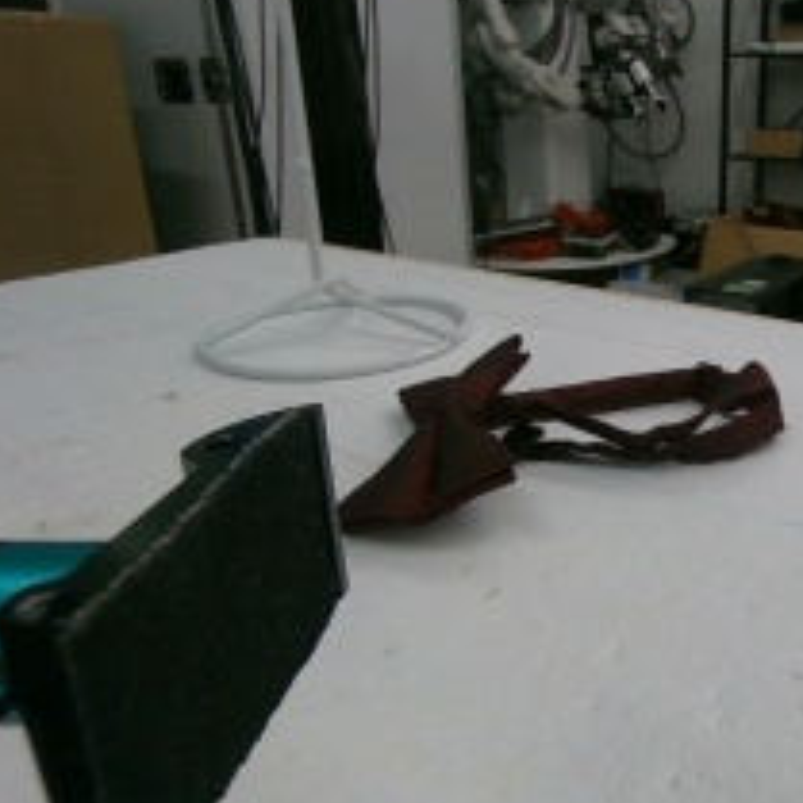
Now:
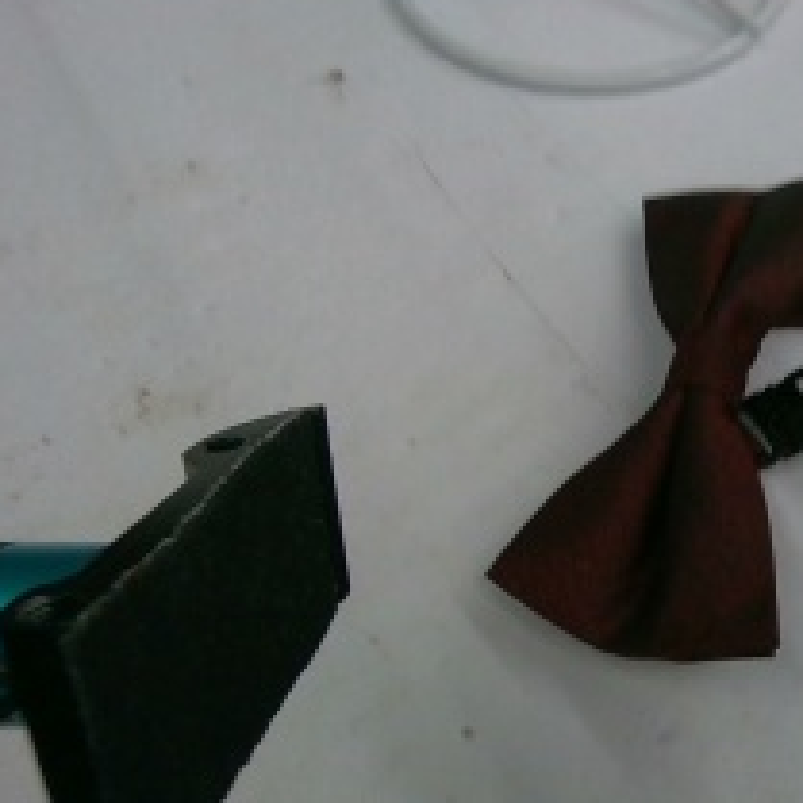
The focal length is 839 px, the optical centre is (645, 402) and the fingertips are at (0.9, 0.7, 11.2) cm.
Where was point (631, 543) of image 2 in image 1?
[423, 472]
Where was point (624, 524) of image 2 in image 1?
[418, 469]
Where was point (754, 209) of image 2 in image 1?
[464, 371]
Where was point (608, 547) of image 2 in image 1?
[411, 481]
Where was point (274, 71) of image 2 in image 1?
[122, 399]
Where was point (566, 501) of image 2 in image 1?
[382, 473]
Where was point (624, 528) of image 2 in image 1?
[419, 470]
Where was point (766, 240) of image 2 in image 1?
[473, 373]
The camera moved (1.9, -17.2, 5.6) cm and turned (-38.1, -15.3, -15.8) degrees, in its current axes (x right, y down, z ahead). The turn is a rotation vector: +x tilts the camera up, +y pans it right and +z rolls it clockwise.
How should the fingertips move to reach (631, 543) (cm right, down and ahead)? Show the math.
Match in image 1: (423, 472)
Lens distortion: small
Corrected for the turn = (423, 472) rotated by (38.1, 15.3, 15.8) degrees = (713, -183)
Disparity in y = -183 - 543 = -726 px
Pixels from centre = -183 - 402 = -585 px
Depth = (focal length * move down - pixels from centre * move ahead) / disparity = (839 * (-17.2) - (-585) * 5.6) / (-726) = (-14430.8 - (-3276)) / (-726) = -11154.8 / (-726) = 15.4 cm
Right of the camera = (x - centre x) * depth / focal length = (631 - 645) * 15.4 / 839 = -0.3 cm
Down from the camera = (y - centre y) * depth / focal length = (543 - 402) * 15.4 / 839 = 2.6 cm
Offset = (right, down, depth) - fingertips = (-0.3, 2.6, 15.4) - (0.9, 0.7, 11.2) = (-1.2, 1.9, 4.2) cm
Between the fingers? no
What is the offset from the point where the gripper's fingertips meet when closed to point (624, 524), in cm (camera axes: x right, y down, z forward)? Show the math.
Match in image 1: (418, 469)
Lens distortion: small
Corrected for the turn = (418, 469) rotated by (38.1, 15.3, 15.8) degrees = (708, -188)
Disparity in y = -188 - 524 = -712 px
Pixels from centre = -188 - 402 = -590 px
Depth = (focal length * move down - pixels from centre * move ahead) / disparity = (839 * (-17.2) - (-590) * 5.6) / (-712) = (-14430.8 - (-3304)) / (-712) = -11126.8 / (-712) = 15.6 cm
Right of the camera = (x - centre x) * depth / focal length = (624 - 645) * 15.6 / 839 = -0.4 cm
Down from the camera = (y - centre y) * depth / focal length = (524 - 402) * 15.6 / 839 = 2.3 cm
Offset = (right, down, depth) - fingertips = (-0.4, 2.3, 15.6) - (0.9, 0.7, 11.2) = (-1.3, 1.6, 4.4) cm
Between the fingers? no
